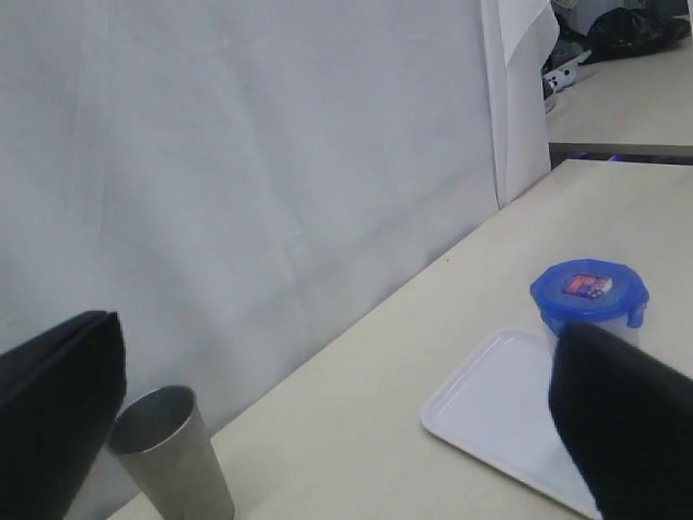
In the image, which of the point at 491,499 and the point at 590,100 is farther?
the point at 590,100

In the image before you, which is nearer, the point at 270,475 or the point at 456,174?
the point at 270,475

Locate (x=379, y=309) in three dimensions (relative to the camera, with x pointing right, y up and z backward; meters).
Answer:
(0.055, -0.115, -0.835)

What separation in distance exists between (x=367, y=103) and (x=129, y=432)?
0.511 metres

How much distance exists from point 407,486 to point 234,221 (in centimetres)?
36.0

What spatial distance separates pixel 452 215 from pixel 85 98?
599 mm

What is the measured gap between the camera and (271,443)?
645 mm

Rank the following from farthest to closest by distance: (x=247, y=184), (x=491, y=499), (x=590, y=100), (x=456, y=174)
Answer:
(x=590, y=100)
(x=456, y=174)
(x=247, y=184)
(x=491, y=499)

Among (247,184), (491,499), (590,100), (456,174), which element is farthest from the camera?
(590,100)

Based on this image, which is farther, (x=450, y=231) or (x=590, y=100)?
(x=590, y=100)

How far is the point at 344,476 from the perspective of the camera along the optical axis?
0.568 m

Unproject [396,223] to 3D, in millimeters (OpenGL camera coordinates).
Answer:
(84, 19, -847)

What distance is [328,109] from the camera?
725mm

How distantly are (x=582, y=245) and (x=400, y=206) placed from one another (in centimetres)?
28.5

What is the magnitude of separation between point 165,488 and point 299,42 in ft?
1.714

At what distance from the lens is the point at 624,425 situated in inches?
3.36

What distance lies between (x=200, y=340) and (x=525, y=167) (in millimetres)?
692

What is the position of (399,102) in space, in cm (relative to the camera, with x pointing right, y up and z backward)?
(8.2, 20.0, -80.1)

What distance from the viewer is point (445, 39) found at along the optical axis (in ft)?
2.742

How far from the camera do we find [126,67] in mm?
562

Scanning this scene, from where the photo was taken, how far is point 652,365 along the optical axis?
0.085 m

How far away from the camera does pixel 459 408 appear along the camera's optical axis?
602 millimetres

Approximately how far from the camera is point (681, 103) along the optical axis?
1215mm
